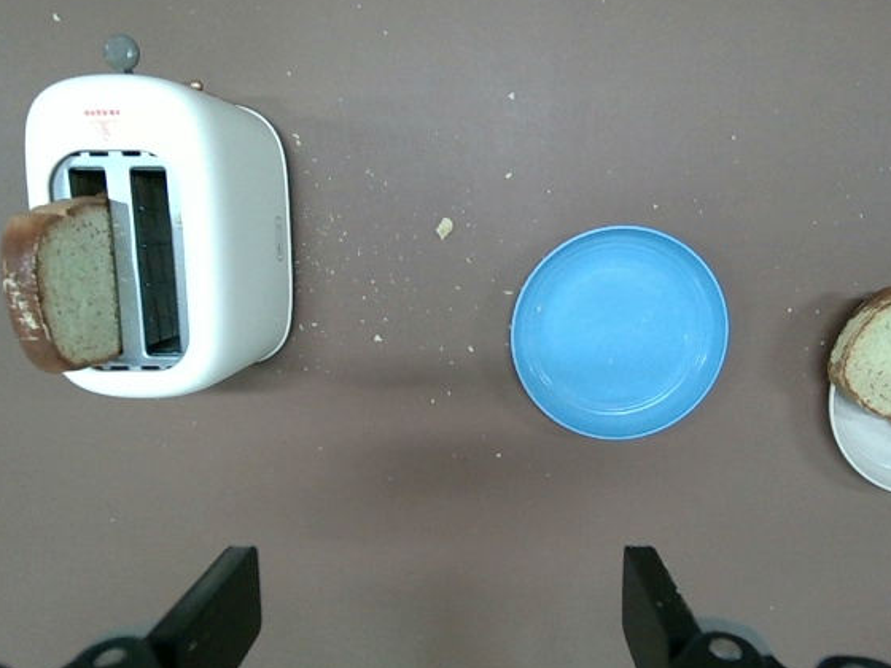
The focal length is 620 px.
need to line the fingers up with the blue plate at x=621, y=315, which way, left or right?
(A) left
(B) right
(B) right
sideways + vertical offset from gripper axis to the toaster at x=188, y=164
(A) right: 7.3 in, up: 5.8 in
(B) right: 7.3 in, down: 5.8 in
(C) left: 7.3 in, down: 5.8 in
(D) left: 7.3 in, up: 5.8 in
(D) left: 7.3 in, up: 5.8 in
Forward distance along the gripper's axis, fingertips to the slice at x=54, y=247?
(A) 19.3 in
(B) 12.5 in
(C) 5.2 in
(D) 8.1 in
(D) 8.1 in
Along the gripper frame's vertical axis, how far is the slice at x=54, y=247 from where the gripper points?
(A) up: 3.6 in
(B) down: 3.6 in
(A) up: 3.6 in
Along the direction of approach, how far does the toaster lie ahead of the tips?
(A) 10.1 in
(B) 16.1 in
(A) 10.1 in
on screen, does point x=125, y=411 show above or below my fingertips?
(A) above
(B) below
(A) above
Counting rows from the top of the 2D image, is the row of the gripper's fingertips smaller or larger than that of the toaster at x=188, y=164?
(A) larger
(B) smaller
(A) larger
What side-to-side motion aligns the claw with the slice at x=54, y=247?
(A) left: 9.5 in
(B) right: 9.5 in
(A) left: 9.5 in
